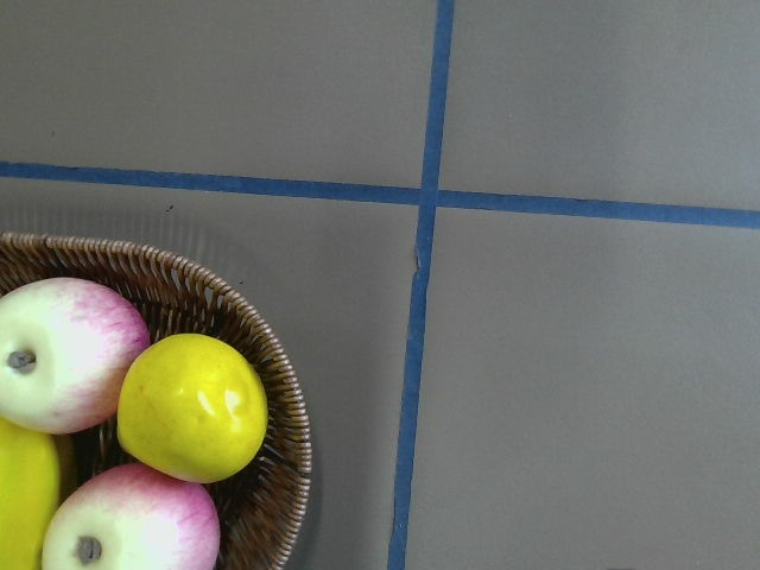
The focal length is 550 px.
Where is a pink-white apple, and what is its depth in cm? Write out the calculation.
Location: (73, 335)
Endpoints: (74, 278), (74, 431)
Apparent size = 431 - 278 = 153 px
Physical size ~ 7.7 cm
Depth = focal length * physical size / apparent size = 550 * 7.7 / 153 = 27.7 cm
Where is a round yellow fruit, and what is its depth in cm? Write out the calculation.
Location: (191, 416)
Endpoints: (124, 384), (265, 431)
Apparent size = sqrt((265 - 124)**2 + (431 - 384)**2) = 149 px
Physical size ~ 7.1 cm
Depth = focal length * physical size / apparent size = 550 * 7.1 / 149 = 26.2 cm
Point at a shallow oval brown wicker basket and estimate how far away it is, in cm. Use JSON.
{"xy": [181, 297], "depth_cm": 31.1}
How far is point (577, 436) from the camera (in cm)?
31.7
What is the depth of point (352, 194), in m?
0.33
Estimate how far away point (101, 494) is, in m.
0.27
